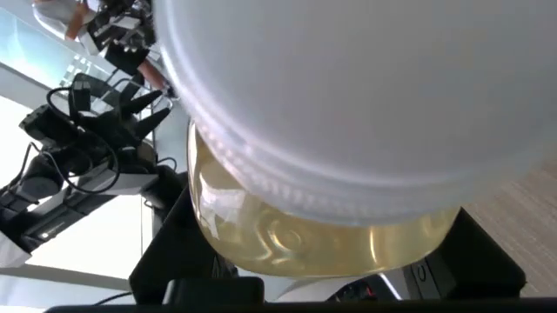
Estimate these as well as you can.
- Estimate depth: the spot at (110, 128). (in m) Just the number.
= 0.528
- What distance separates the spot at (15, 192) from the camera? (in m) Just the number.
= 0.506
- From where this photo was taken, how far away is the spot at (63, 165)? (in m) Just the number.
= 0.510
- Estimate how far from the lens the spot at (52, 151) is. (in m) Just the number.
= 0.498
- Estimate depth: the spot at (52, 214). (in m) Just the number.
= 0.544
